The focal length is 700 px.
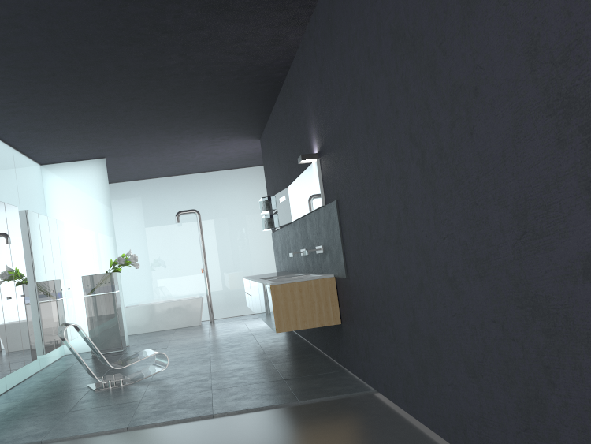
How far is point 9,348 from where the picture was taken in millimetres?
8650

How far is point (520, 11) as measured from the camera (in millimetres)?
2939

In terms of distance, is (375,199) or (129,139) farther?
(129,139)

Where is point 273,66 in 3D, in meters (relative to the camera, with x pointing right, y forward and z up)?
(-0.28, 9.04, 1.99)

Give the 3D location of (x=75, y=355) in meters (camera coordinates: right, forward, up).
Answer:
(-2.83, 8.84, -1.71)

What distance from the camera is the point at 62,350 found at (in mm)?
13410

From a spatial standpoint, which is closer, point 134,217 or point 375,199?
point 375,199

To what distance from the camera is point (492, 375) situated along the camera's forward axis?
3.67 metres

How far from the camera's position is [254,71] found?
9.13 meters

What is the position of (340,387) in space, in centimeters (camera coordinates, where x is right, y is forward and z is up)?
(44, 687, -164)

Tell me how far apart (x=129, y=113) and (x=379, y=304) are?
6.01 m

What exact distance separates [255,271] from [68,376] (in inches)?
317

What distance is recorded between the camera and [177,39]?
7481 millimetres

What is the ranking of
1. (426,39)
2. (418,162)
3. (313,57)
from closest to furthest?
(426,39) → (418,162) → (313,57)

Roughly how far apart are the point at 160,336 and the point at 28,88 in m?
7.69

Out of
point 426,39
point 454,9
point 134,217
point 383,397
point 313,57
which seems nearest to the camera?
point 454,9

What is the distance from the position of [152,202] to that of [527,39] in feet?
50.9

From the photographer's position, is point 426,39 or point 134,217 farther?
point 134,217

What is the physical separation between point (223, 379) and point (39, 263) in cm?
428

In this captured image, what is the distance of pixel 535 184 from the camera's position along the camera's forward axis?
9.77ft

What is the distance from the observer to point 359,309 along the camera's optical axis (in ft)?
22.2

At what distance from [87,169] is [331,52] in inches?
334

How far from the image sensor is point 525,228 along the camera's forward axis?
3.12 metres
